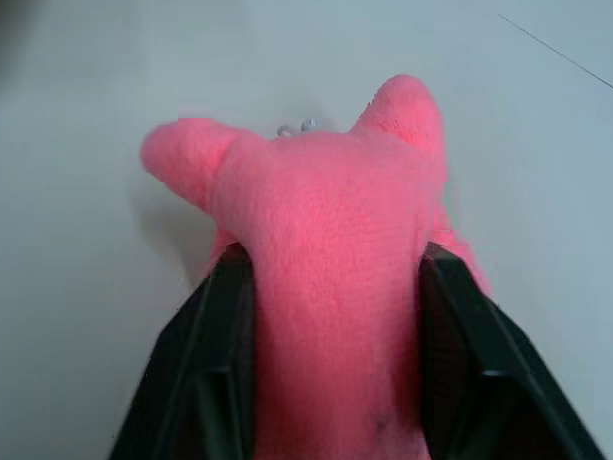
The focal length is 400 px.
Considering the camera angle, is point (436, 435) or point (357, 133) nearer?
point (436, 435)

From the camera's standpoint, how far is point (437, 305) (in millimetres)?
66

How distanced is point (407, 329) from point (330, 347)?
0.049 feet

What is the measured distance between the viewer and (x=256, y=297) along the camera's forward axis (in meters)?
0.07

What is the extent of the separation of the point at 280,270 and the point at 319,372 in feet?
0.06

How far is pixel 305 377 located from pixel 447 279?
2.9 centimetres

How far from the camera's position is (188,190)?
0.09 meters

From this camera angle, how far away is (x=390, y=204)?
7.7 centimetres

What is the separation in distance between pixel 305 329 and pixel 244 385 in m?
0.01

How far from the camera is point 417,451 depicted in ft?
0.23

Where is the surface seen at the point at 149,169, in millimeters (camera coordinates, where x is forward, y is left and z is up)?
(102, 40, 16)

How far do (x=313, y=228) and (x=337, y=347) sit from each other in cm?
2.1

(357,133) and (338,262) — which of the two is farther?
(357,133)

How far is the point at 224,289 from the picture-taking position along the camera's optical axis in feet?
0.21

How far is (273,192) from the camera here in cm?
7.4

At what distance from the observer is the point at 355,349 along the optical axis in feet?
0.22

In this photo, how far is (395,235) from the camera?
75 mm

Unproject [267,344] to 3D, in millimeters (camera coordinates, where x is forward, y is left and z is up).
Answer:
(69, 7, -20)

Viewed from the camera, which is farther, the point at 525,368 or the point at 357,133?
the point at 357,133

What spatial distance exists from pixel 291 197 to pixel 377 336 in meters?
0.03

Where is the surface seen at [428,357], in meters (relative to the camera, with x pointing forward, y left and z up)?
(0.068, -0.021, -0.022)
